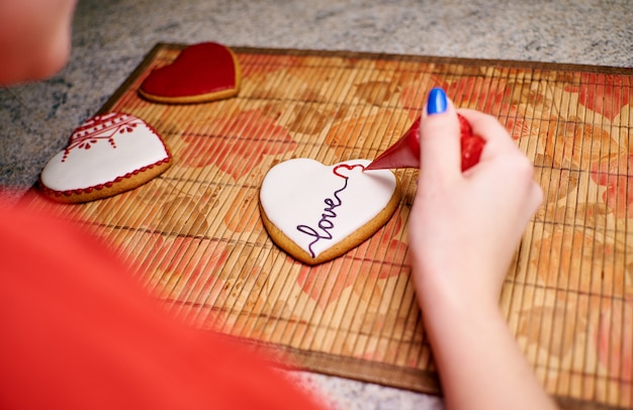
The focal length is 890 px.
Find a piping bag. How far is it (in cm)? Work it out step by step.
Location: (412, 148)
Endpoints: (365, 167), (484, 140)
Size in pixels = sqrt((484 - 365)^2 + (167 - 140)^2) = 122 px
True size ≈ 6.8 cm
Depth = focal length * true size / size in pixels = 890 * 6.8 / 122 = 49.6 cm
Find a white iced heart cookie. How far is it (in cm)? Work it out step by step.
Location: (326, 206)
Endpoints: (262, 215), (399, 196)
Size in pixels = sqrt((399 - 262)^2 + (215 - 196)^2) = 138 px
True size ≈ 8.2 cm
Depth = focal length * true size / size in pixels = 890 * 8.2 / 138 = 52.9 cm
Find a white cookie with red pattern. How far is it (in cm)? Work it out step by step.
Location: (105, 160)
Endpoints: (39, 185), (161, 137)
Size in pixels = sqrt((161 - 39)^2 + (185 - 137)^2) = 131 px
True size ≈ 8.5 cm
Depth = focal length * true size / size in pixels = 890 * 8.5 / 131 = 57.7 cm
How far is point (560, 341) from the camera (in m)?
0.458
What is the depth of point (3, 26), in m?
0.389
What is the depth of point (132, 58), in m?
0.727
